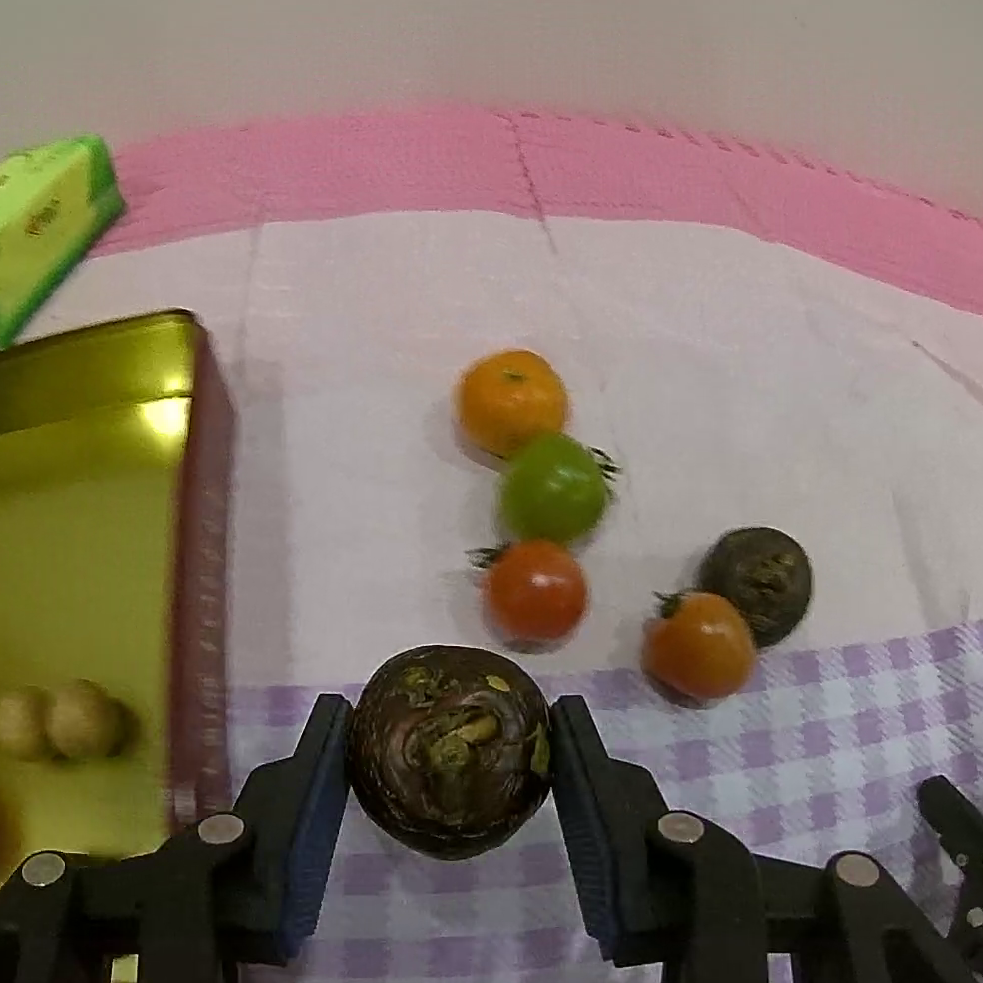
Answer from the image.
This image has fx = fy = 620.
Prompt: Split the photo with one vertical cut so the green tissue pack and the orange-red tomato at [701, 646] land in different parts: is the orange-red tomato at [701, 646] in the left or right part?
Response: right

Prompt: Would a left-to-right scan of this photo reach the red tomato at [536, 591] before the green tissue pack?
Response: no

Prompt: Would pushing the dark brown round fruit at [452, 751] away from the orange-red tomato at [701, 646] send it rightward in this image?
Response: no

